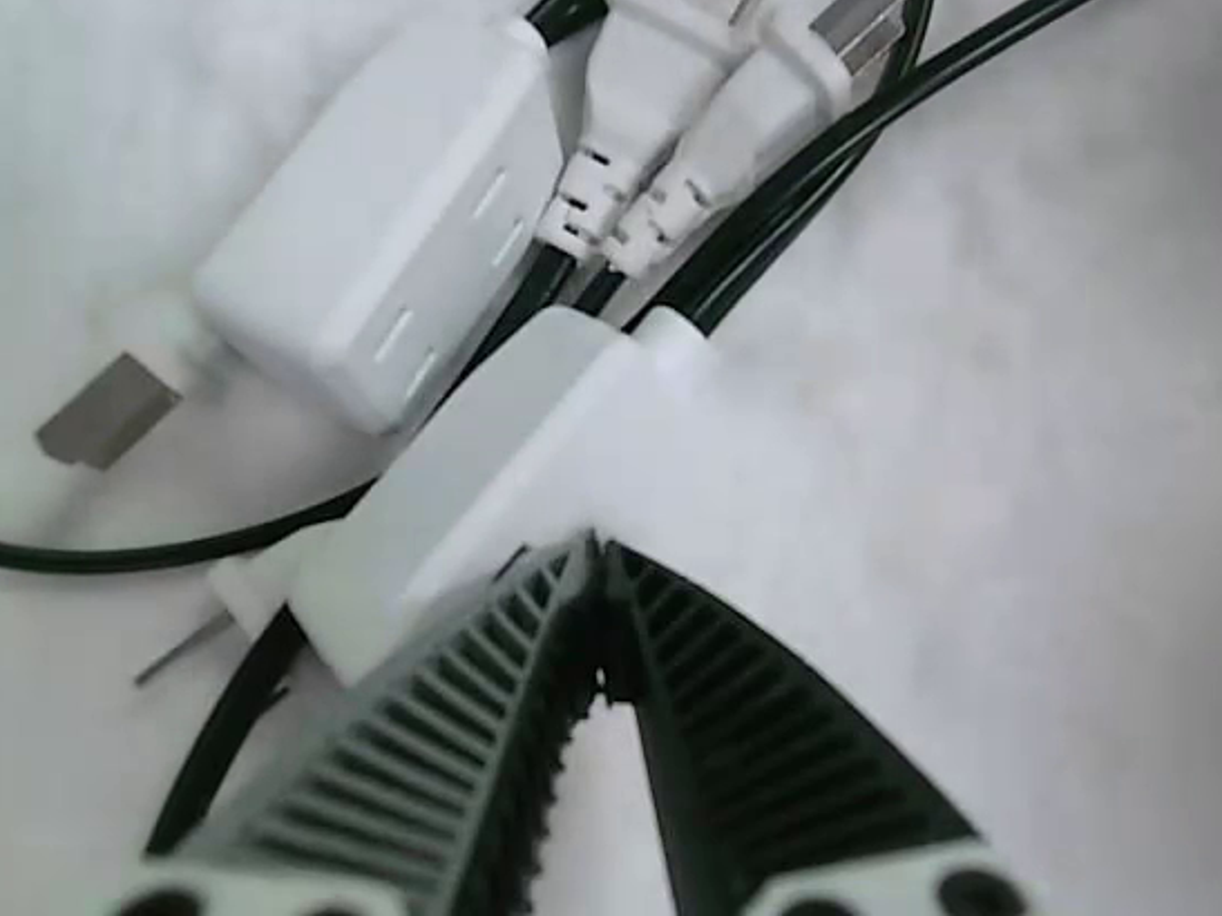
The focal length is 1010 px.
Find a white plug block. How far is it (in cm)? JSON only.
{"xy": [356, 273], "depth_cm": 11.0}
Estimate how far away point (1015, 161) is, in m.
0.143
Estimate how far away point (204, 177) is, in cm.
15.2
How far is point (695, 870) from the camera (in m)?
0.083
